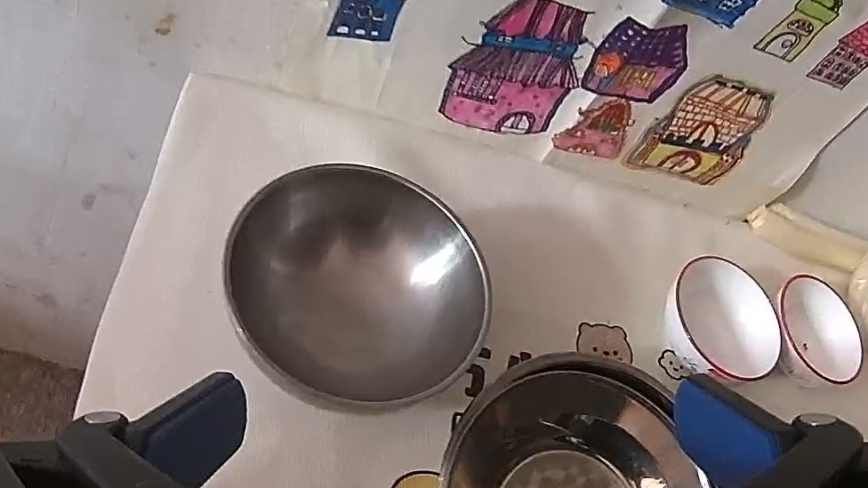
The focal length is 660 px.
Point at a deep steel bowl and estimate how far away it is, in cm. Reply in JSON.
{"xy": [356, 284], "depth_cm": 31.6}
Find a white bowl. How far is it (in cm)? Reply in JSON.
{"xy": [815, 321], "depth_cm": 44.8}
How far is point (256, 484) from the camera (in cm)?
26.8
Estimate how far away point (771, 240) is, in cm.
48.5
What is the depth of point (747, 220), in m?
0.49
